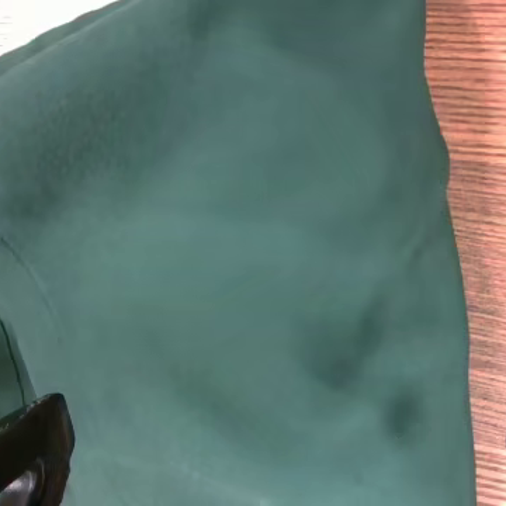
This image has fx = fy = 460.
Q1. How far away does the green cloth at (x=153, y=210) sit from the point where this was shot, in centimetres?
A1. ~19.7 cm

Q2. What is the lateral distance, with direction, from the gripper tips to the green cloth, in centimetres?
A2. 6.4 cm to the left

